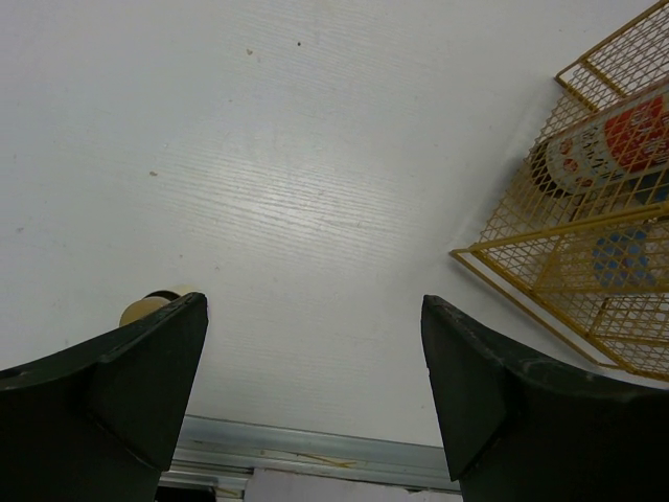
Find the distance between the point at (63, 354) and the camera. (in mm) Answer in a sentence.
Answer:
It's about 89 mm away.
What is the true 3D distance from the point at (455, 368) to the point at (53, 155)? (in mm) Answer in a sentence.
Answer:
My estimate is 390 mm.
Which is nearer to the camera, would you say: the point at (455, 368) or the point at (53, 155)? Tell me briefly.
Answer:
Looks like the point at (455, 368).
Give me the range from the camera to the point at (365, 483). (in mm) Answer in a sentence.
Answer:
That's 385 mm.
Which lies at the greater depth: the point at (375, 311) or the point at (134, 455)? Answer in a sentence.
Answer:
That's the point at (375, 311).
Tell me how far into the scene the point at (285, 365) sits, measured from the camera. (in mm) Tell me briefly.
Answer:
Roughly 384 mm from the viewpoint.
